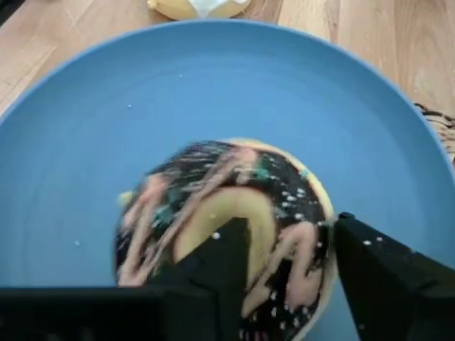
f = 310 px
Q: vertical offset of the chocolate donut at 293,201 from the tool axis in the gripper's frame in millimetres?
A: up: 12 mm
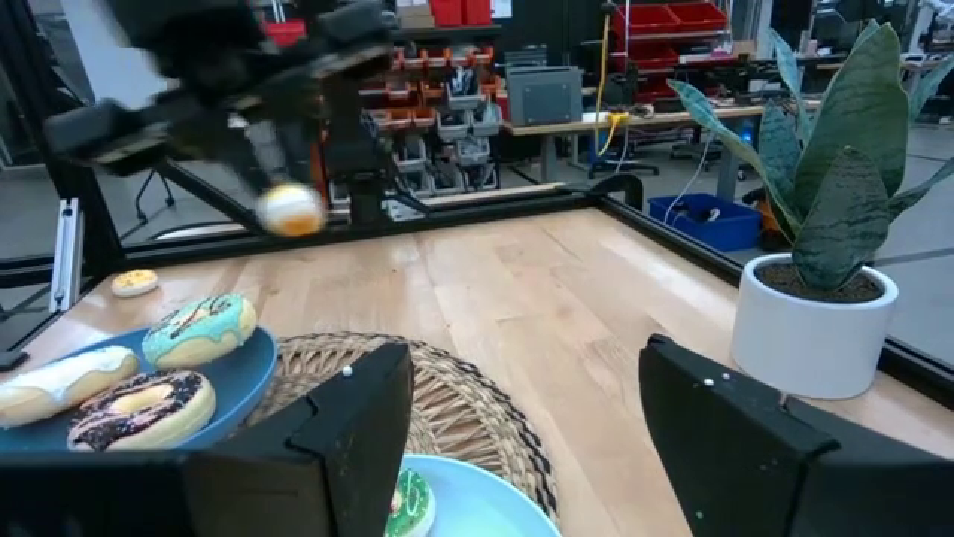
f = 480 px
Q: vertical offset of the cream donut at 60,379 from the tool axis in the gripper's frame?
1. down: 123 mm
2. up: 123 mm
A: 1.
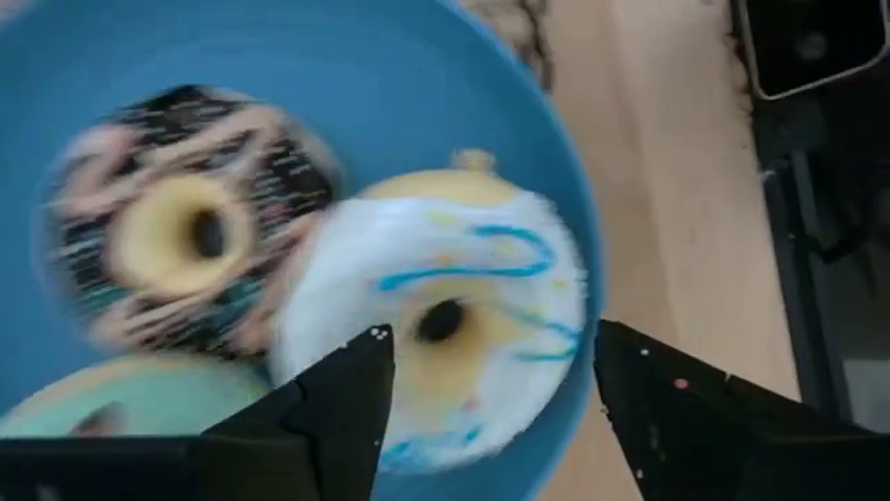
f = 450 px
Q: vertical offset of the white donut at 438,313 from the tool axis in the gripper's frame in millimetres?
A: up: 3 mm
